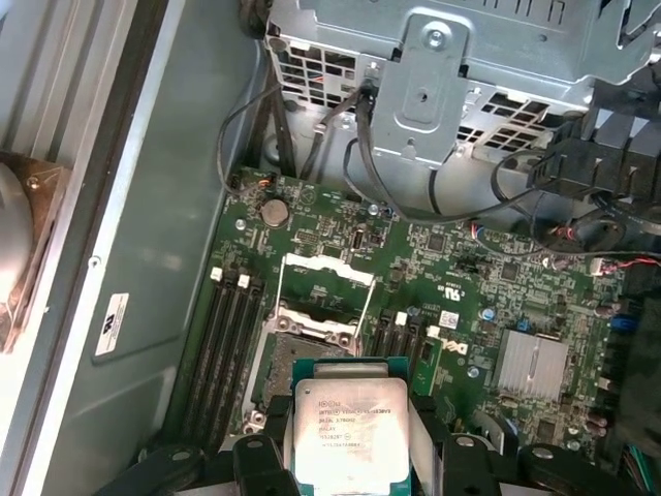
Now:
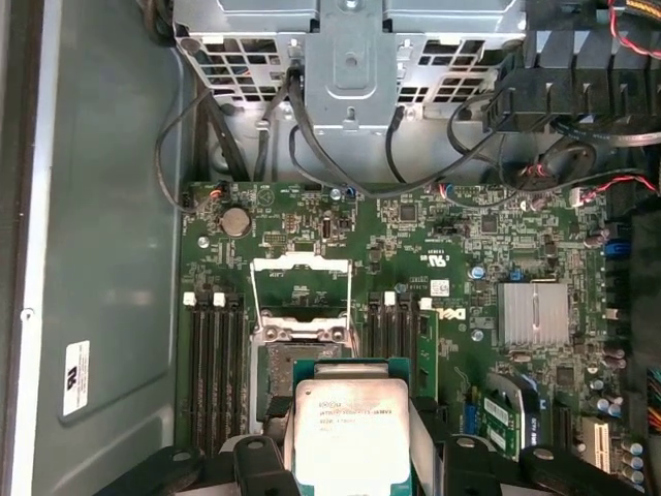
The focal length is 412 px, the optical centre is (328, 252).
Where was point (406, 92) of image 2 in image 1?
[462, 130]
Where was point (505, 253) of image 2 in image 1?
[518, 302]
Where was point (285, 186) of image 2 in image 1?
[328, 191]
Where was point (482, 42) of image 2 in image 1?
[546, 106]
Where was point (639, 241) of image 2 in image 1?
[647, 322]
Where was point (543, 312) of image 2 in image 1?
[540, 366]
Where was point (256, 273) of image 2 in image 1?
[286, 266]
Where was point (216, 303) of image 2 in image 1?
[240, 283]
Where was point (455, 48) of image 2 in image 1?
[520, 105]
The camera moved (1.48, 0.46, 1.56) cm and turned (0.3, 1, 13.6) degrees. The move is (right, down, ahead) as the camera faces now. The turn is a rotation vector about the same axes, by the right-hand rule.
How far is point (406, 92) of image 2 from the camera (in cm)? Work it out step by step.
Match in image 1: (462, 130)
Lens distortion: small
Without the rotation = (462, 130) rotated by (-0.3, -1, -13.6) degrees = (422, 106)
Shift in x = 422 - 406 = 16 px
Pixels from centre = 422 - 328 = 94 px
Depth = (focal length * move right - pixels from centre * move ahead) / shift = (412 * 1.48 - 94 * 1.56) / 16 = (609.76 - 146.64) / 16 = 463.12 / 16 = 28.9 cm
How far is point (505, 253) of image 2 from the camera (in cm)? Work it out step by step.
Match in image 1: (518, 302)
Lens distortion: small
Without the rotation = (518, 302) rotated by (-0.3, -1, -13.6) degrees = (516, 259)
Shift in x = 516 - 505 = 11 px
Pixels from centre = 516 - 328 = 188 px
Depth = (focal length * move right - pixels from centre * move ahead) / shift = (412 * 1.48 - 188 * 1.56) / 11 = (609.76 - 293.28) / 11 = 316.48 / 11 = 28.8 cm
